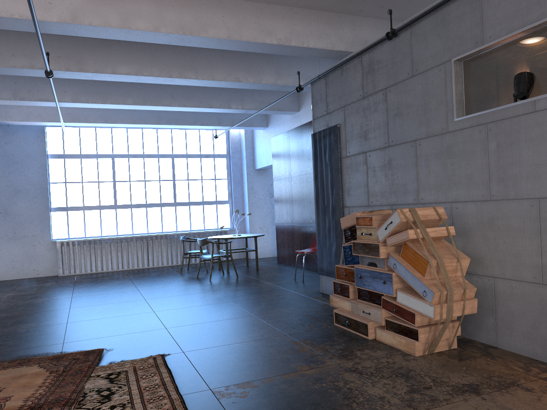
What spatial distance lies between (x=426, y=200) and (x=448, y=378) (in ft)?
6.76

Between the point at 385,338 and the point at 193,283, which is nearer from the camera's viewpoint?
the point at 385,338

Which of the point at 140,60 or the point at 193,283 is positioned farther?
the point at 193,283

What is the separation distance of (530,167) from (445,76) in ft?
4.53

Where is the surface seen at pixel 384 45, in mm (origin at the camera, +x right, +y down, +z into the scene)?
(1075, -2023, 5617)

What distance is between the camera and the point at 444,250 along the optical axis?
431cm

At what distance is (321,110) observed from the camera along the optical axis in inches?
283

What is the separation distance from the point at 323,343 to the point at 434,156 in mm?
2219

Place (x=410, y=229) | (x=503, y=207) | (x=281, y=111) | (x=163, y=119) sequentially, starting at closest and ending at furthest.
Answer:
(x=503, y=207), (x=410, y=229), (x=281, y=111), (x=163, y=119)

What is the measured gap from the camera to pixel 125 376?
3.94 meters

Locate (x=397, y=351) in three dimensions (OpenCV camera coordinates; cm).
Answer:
(95, 124, 432)

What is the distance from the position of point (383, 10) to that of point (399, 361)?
4681 millimetres

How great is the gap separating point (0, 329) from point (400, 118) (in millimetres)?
5628

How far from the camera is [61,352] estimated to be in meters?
4.86

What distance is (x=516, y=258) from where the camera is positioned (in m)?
4.04

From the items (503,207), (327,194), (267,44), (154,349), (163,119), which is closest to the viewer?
(503,207)

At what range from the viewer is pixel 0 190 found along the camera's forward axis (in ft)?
36.6

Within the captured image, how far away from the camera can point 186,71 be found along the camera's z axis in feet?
24.3

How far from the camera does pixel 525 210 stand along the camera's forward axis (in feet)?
12.9

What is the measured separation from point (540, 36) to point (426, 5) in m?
2.81

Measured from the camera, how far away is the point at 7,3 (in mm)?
4863

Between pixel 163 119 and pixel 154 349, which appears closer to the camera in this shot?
pixel 154 349

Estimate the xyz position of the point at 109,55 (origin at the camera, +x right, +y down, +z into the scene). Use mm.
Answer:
(-2709, -2350, 6963)
